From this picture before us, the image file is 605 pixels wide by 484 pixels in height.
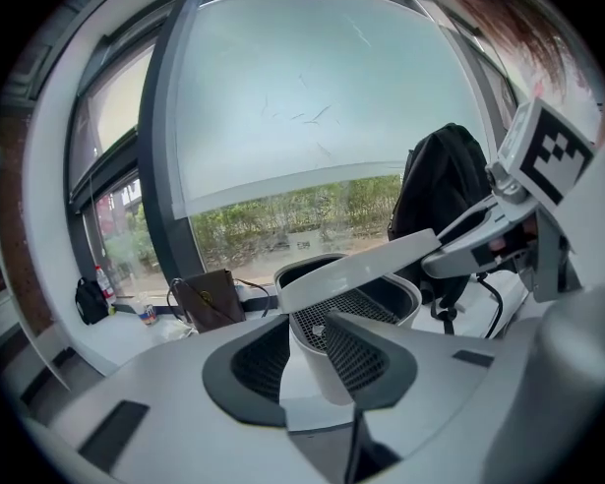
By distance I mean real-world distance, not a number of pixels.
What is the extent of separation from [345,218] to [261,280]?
1.235 ft

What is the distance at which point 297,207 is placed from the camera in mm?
471

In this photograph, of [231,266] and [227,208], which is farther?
[231,266]

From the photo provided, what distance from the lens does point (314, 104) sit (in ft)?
1.206

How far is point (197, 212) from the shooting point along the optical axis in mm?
436

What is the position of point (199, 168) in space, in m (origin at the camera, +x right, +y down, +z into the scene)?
(-0.337, -0.237, 0.401)

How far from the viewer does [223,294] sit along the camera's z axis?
0.357 metres

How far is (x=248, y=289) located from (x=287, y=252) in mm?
180

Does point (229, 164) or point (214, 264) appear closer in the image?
point (229, 164)

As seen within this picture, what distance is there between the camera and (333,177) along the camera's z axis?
0.433 m

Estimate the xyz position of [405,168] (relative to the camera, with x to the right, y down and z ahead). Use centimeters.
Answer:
(31.3, -22.4, 36.8)

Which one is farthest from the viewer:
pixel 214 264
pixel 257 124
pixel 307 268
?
pixel 214 264

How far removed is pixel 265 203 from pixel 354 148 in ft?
1.107

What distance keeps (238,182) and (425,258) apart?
19.05 inches

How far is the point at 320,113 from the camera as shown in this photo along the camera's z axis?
0.377 meters

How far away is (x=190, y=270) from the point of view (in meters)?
0.418

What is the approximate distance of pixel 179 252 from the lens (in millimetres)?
383

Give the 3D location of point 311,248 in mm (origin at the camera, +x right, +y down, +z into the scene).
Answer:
(31, 22, 514)

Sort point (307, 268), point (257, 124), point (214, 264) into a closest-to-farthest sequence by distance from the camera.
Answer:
point (307, 268), point (257, 124), point (214, 264)

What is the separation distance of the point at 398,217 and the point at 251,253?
46.5 cm

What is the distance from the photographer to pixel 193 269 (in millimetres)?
433

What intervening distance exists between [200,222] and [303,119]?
47.8 cm
